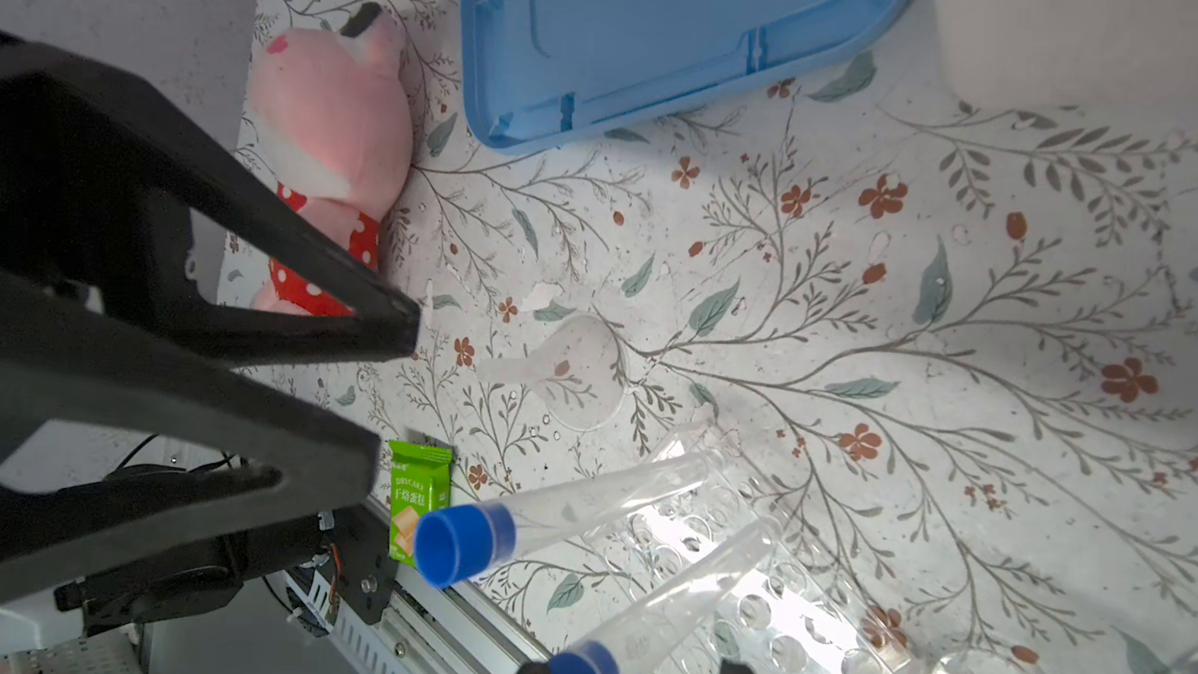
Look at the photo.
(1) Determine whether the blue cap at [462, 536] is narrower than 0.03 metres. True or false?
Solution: true
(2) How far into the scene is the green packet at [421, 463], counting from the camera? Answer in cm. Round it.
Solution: 34
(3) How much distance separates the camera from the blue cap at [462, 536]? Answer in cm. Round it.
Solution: 11
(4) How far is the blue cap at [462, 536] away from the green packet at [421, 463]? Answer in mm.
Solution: 255
